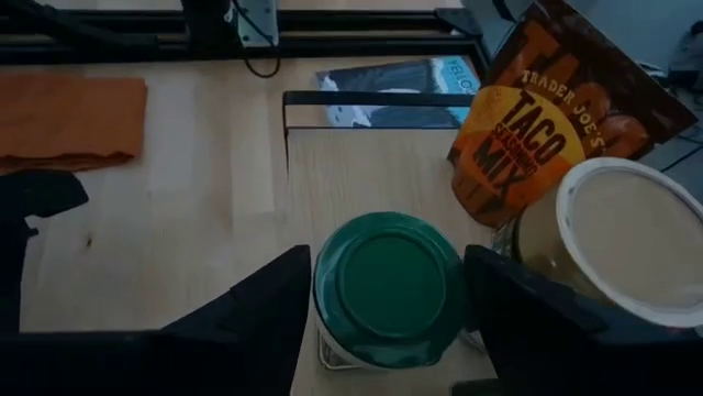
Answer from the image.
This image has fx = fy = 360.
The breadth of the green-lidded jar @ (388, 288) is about 4.3 centimetres.
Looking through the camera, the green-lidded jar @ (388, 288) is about 9.8 centimetres away.
